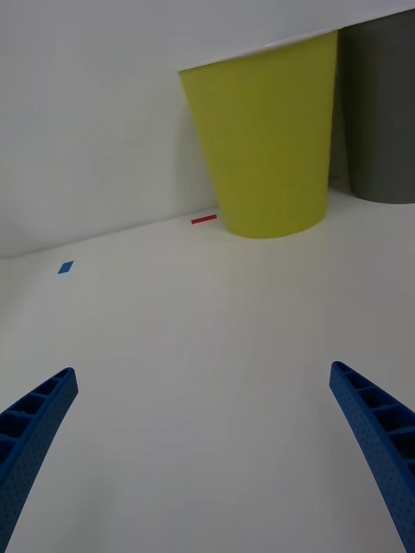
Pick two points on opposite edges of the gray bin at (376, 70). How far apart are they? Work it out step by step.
Physical size ≈ 22.2 cm
Opposite edges: (376, 20), (376, 201)
Apparent size = 201 - 20 = 181 px
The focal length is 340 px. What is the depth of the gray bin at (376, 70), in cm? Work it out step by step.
Depth = focal length · physical size / apparent size = 340 · 22.2 / 181 = 41.7 cm
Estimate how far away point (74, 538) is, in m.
0.201
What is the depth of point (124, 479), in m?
0.226
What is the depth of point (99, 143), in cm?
56.2
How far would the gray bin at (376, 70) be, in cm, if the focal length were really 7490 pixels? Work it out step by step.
Depth = focal length · physical size / apparent size = 7490 · 22.2 / 181 = 918.7 cm
